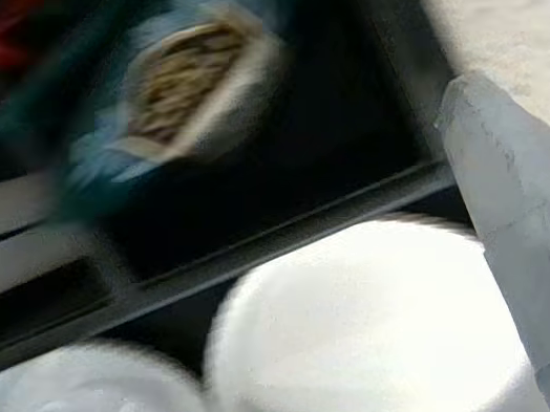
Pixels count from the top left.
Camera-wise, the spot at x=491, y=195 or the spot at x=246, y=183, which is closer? the spot at x=491, y=195
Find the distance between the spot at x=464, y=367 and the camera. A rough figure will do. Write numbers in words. two hundred eighteen millimetres
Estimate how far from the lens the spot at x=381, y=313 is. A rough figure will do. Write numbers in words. two hundred thirteen millimetres
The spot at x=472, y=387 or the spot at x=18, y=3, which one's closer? the spot at x=18, y=3
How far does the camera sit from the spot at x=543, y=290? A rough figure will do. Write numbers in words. ninety-eight millimetres
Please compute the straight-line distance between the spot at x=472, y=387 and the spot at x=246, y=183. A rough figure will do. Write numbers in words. ninety millimetres
